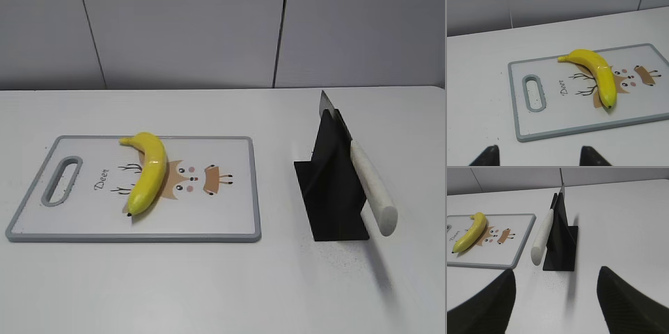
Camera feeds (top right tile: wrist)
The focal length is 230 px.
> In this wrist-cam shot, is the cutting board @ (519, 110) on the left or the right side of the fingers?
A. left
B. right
A
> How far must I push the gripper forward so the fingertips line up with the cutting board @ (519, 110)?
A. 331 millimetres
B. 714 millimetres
A
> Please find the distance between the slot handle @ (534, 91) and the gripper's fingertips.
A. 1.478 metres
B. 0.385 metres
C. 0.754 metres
B
